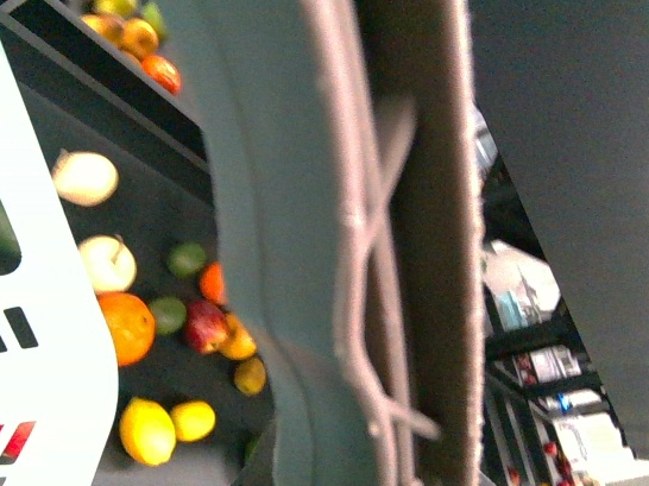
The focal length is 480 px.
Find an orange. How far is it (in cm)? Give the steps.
Location: (131, 322)
Edge pixels: (121, 292), (141, 358)
Span in the image = sqrt((141 - 121)**2 + (358 - 292)**2) = 69 px
True span ~ 8.8 cm
Distance = focal length * true span / span in the image = 480 * 8.8 / 69 = 61.2 cm
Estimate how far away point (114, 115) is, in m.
0.698
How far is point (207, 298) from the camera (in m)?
0.768
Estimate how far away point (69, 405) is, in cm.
22.6
